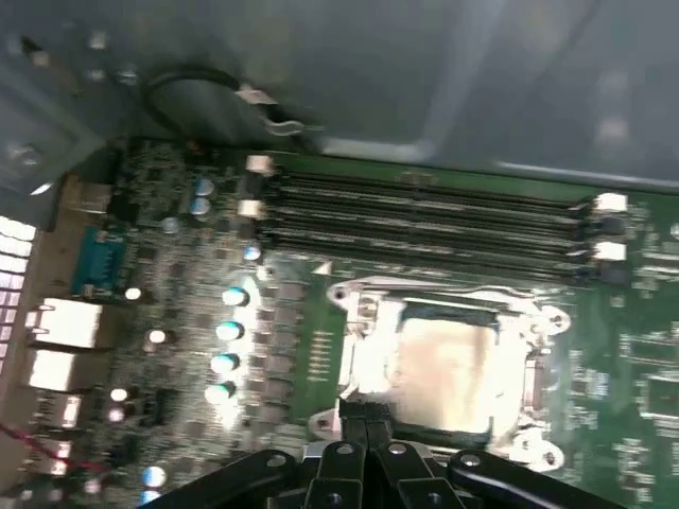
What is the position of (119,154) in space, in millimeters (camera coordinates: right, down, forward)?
(-106, -52, 203)

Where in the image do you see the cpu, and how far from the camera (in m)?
[451, 365], 0.173 m

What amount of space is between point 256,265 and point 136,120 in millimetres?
81

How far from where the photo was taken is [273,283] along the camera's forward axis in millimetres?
190

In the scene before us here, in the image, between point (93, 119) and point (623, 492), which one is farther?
point (623, 492)

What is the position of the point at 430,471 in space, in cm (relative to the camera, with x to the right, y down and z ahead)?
(2.2, 5.0, 10.0)

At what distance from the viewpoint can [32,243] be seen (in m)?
0.159

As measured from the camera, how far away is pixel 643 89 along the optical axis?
124 mm

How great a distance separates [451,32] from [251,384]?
0.151m

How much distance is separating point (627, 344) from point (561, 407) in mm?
40

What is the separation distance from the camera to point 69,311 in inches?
6.37

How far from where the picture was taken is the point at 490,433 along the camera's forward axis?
0.169 metres

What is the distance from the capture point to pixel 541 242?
185 mm

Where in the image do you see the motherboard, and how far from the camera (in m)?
(180, 265), 0.194 m

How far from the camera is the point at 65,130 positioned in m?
0.137

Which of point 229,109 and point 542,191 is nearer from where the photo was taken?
point 229,109

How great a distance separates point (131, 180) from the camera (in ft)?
0.661

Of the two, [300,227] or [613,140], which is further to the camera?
[300,227]

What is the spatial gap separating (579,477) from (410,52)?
176 mm
